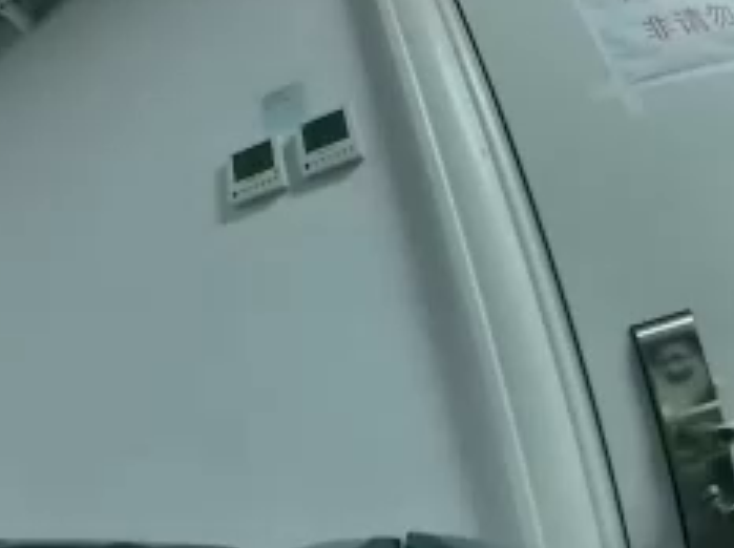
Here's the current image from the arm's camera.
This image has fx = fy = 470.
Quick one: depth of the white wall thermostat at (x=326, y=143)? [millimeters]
597
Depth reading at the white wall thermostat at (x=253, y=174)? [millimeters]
618
